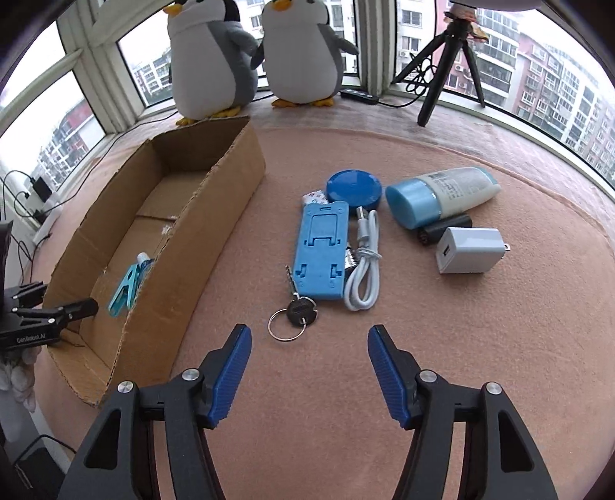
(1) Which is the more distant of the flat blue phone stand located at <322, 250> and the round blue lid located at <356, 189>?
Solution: round blue lid
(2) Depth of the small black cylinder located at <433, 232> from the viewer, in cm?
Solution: 16.4
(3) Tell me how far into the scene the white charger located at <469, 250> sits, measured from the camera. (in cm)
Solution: 13.3
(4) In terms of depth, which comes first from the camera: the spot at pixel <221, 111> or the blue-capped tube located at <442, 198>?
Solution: blue-capped tube located at <442, 198>
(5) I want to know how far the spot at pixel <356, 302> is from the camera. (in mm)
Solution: 150
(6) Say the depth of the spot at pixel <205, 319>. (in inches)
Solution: 6.5
